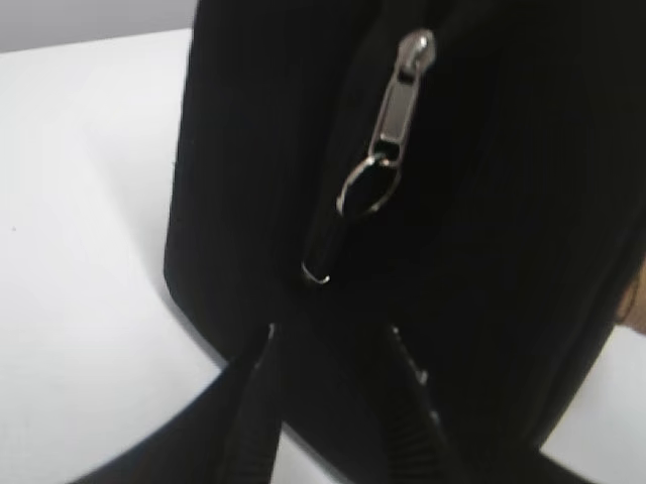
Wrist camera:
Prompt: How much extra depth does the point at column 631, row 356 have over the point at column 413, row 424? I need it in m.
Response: 0.191 m

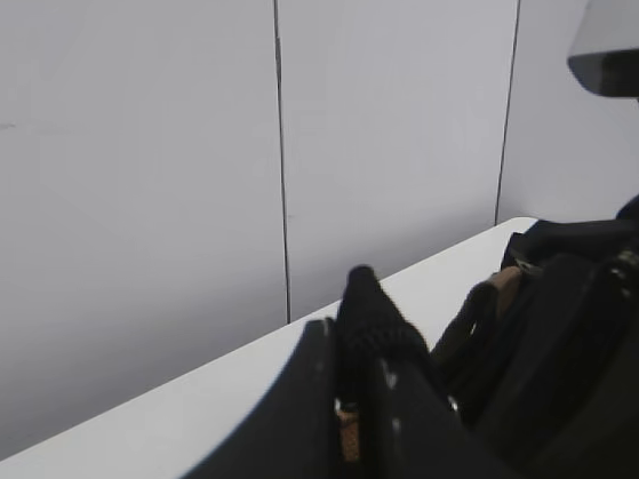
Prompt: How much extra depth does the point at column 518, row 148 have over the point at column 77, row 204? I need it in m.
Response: 0.487 m

